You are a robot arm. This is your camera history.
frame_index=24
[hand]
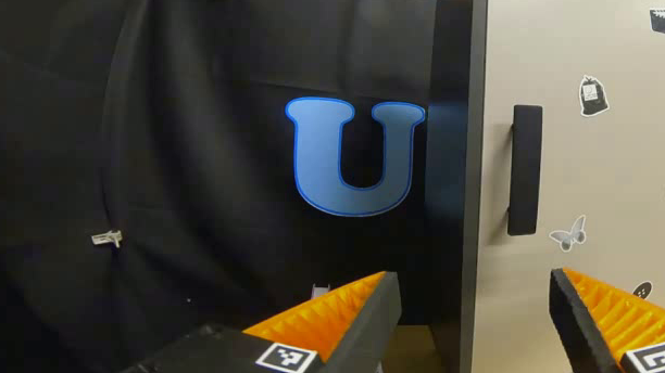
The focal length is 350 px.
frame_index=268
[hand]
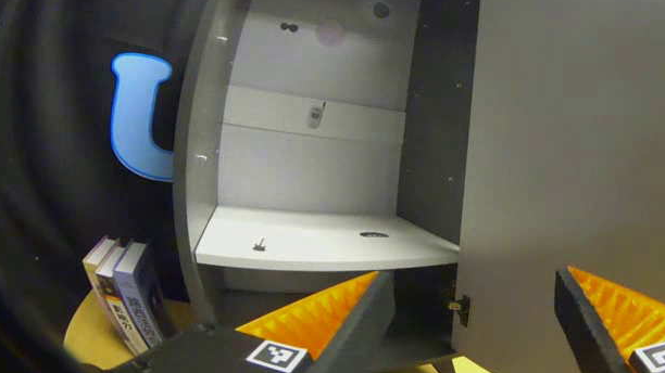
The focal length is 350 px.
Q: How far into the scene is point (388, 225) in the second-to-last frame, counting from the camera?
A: around 0.800 m
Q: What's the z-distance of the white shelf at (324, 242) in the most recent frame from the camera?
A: around 0.494 m
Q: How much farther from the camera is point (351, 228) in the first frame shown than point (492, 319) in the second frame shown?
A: 0.410 m
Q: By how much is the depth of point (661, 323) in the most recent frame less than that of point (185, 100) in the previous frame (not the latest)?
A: 0.713 m
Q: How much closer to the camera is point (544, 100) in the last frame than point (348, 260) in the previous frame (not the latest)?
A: 0.517 m
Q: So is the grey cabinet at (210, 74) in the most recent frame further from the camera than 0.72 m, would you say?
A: no
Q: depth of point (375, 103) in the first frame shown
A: around 0.755 m
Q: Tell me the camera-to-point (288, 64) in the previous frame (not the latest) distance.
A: around 0.754 m
